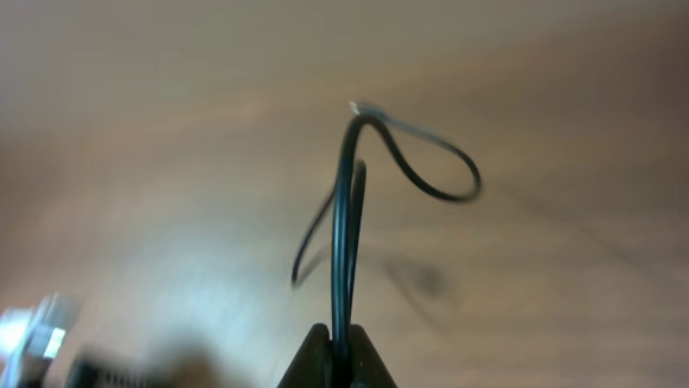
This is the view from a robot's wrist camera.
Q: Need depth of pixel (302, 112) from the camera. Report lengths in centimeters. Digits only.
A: 52.1
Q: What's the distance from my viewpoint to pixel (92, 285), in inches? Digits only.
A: 18.9
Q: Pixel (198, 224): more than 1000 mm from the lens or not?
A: No
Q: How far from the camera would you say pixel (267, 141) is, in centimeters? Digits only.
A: 51.4
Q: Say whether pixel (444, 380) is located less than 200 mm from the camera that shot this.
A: No
